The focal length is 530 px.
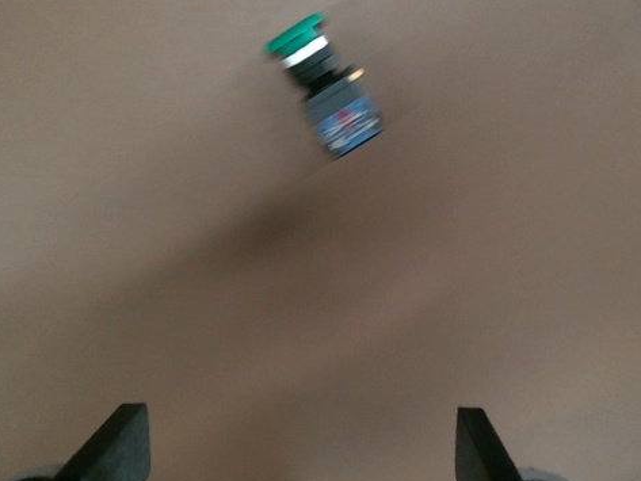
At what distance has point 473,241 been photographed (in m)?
0.366

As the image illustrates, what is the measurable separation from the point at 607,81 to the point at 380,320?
223mm

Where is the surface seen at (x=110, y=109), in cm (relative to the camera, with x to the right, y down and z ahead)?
(-13.2, -8.3, 33.2)

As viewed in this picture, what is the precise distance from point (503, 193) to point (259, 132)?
0.556 ft

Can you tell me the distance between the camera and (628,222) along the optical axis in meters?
0.363

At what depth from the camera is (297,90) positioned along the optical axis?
0.329 m

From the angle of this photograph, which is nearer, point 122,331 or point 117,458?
point 117,458

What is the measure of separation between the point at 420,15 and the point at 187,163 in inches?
6.86

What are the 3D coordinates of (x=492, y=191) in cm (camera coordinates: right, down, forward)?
(11.8, -3.3, 35.4)

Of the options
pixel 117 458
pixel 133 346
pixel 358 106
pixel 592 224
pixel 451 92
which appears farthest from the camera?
pixel 133 346

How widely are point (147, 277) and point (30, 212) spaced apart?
8.6cm

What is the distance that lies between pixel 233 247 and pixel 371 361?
0.135m

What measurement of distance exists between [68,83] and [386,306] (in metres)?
0.257

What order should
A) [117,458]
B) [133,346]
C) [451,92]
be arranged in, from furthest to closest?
[133,346]
[451,92]
[117,458]

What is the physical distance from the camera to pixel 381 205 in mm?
356

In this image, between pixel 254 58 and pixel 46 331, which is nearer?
pixel 254 58

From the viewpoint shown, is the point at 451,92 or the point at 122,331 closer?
the point at 451,92

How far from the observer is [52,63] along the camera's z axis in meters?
0.323

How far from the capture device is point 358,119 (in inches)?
12.24

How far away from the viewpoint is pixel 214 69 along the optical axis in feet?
1.066

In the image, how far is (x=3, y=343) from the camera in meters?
0.387

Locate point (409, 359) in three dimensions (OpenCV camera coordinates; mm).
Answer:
(68, 90, 398)

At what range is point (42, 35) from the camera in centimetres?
31.7
